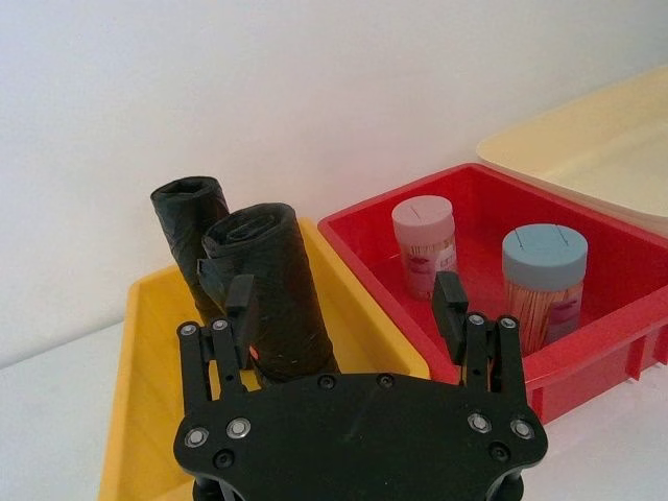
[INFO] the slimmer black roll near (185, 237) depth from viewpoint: 28.1 cm
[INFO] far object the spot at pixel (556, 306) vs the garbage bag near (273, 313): the spot at pixel (556, 306)
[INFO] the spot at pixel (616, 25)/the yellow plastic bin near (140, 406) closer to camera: the yellow plastic bin near (140, 406)
